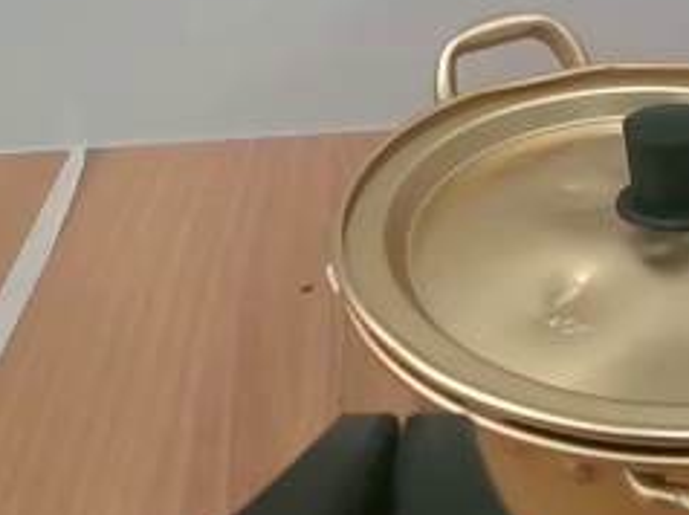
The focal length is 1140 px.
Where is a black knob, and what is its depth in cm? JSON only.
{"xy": [673, 198], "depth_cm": 27.8}
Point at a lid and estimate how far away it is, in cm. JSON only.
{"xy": [623, 256], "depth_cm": 27.3}
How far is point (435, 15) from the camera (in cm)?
47.3
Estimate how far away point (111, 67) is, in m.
0.475
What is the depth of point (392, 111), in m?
0.494
